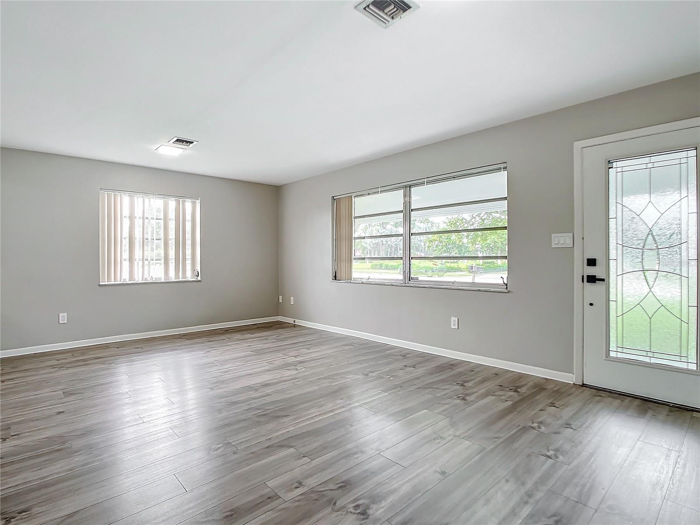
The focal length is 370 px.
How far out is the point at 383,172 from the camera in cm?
515

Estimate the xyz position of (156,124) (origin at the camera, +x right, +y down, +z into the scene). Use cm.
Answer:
(-197, -140, 381)

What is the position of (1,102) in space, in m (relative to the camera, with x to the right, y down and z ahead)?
(-2.98, -1.37, 3.20)

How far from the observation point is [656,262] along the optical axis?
2.96 m

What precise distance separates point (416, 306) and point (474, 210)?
1364mm

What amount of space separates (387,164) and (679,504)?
4.29m

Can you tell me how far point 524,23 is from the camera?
2.21 m

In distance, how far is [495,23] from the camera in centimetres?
221

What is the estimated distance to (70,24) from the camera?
2188 millimetres

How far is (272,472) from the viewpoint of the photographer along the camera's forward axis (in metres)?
2.00

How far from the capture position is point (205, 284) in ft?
20.1

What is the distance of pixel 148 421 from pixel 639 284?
154 inches

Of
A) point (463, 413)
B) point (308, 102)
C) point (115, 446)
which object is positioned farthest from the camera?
point (308, 102)

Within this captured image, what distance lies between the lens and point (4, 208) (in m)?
4.48

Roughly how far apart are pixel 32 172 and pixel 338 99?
13.5ft

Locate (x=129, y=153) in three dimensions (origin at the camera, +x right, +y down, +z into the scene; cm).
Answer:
(-285, -141, 484)

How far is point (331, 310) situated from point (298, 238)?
1503 mm

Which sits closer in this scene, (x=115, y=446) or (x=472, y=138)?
(x=115, y=446)

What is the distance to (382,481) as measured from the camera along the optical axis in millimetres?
1908

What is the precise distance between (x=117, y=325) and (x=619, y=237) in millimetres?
6025

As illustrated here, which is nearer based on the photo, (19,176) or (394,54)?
(394,54)

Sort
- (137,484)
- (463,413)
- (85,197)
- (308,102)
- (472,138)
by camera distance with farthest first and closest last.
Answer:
(85,197) → (472,138) → (308,102) → (463,413) → (137,484)
